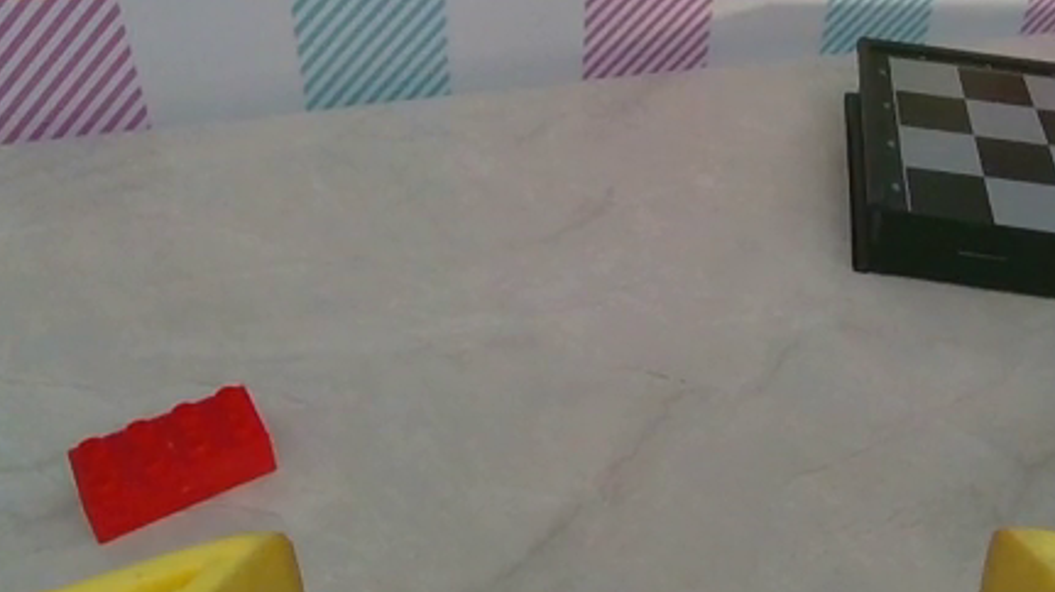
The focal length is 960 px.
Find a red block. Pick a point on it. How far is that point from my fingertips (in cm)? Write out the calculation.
Where the fingertips would meet: at (640, 584), depth ~ 9.3 cm
Red block: at (165, 463), depth ~ 34.1 cm
Ahead = object depth - fingertip depth = 34.1 - 9.3 = 24.8 cm
Right of the fingertips ~ -16.8 cm
Down from the fingertips ~ 5.2 cm
Straight-line distance = sqrt(ahead**2 + right**2 + down**2) = sqrt(24.8**2 + (-16.8)**2 + 5.2**2) = 30.4 cm
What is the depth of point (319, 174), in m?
0.52
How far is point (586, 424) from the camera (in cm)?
39.4
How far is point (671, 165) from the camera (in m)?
0.55
